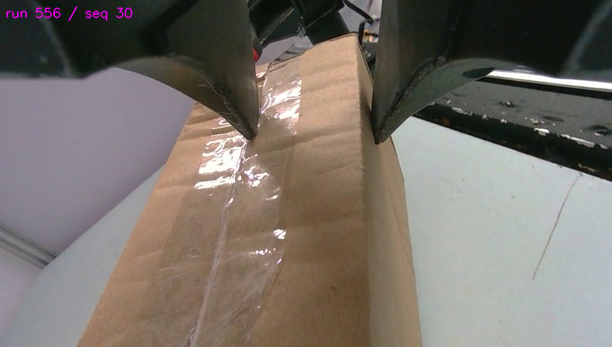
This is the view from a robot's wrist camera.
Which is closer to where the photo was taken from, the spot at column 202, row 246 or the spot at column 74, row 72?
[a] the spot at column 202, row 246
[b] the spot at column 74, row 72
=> b
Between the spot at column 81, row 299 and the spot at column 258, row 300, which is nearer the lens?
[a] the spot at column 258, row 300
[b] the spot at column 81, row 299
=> a
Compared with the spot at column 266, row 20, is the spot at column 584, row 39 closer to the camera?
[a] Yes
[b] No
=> a
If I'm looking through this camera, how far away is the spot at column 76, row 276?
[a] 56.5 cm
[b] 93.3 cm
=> a
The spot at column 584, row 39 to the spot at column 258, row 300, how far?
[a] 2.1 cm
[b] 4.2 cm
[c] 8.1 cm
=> c
